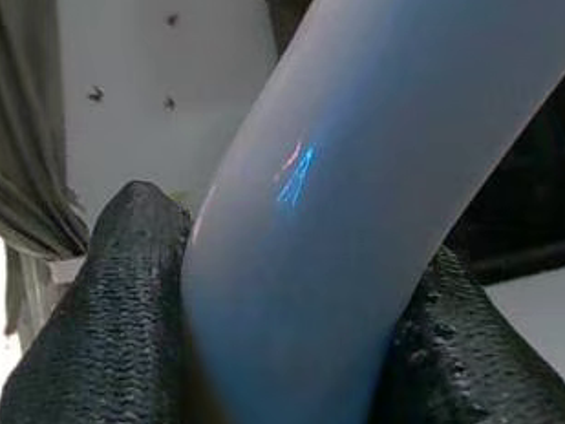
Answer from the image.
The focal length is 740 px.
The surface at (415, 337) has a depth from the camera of 2.7 in.
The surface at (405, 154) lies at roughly 2.6 in from the camera.
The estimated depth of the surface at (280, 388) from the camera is 2.7 in.
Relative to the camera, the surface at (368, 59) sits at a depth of 2.6 in.
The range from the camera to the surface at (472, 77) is 2.6 in.
